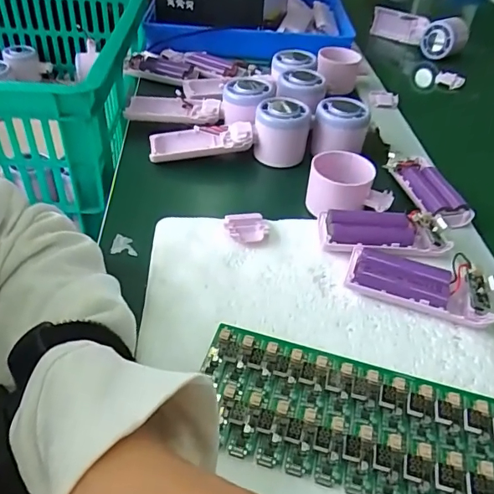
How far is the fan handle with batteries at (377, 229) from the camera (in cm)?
38.7
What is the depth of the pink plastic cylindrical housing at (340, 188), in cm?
43.7
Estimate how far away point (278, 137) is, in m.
0.47
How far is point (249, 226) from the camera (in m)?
0.39
